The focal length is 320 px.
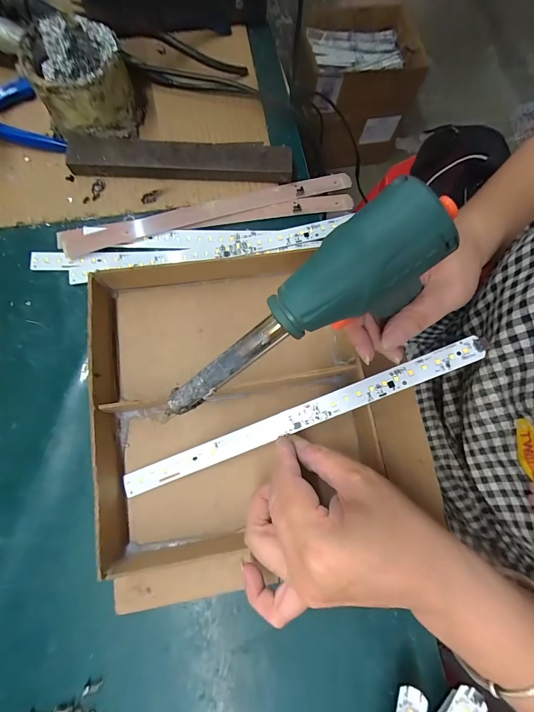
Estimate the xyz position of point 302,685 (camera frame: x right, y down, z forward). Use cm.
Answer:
(2.6, 23.6, 22.6)

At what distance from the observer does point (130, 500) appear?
0.244 metres

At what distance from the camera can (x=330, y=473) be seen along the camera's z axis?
0.663 feet

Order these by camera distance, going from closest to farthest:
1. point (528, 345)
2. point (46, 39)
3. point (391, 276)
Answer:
point (391, 276) < point (528, 345) < point (46, 39)

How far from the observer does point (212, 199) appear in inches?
11.96

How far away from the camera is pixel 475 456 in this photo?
9.45 inches

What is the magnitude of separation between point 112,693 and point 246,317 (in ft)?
0.946

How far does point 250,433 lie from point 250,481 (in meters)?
0.039

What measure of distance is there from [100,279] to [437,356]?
10.59 inches

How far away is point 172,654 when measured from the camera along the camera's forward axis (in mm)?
226

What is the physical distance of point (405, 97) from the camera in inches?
39.33

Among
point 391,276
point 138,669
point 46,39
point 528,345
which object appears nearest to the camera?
point 391,276

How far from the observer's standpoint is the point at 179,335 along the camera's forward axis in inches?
10.97

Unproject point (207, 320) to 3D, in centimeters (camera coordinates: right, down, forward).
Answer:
(-5.3, -3.1, 28.1)

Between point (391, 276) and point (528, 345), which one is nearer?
point (391, 276)

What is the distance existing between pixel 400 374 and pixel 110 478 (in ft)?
0.756

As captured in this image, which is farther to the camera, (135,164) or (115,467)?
(135,164)

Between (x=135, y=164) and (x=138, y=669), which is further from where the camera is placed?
(x=135, y=164)

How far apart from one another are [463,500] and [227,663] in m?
0.237

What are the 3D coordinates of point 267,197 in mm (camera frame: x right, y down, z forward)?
(0, -154, 307)

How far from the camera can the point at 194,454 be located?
0.246 m

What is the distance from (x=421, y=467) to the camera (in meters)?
0.257

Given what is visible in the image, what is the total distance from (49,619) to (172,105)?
463 millimetres
